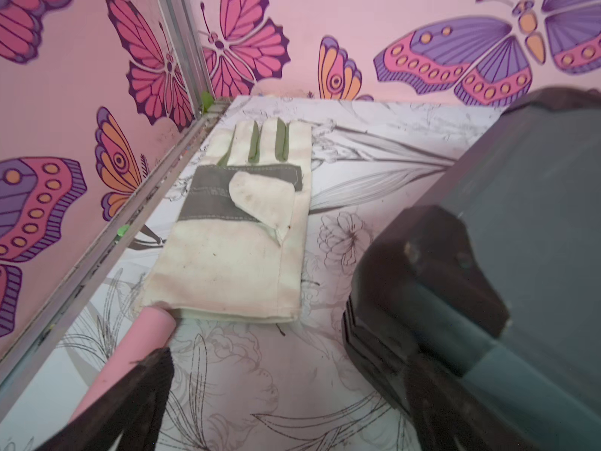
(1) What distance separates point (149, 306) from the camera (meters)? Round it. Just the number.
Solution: 0.17
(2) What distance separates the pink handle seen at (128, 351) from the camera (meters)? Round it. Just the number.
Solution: 0.16
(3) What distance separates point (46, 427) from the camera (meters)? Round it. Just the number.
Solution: 0.15
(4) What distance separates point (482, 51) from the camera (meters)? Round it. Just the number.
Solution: 0.35
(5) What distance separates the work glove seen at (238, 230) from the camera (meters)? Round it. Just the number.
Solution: 0.22
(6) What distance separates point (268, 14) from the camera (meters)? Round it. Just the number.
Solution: 0.36
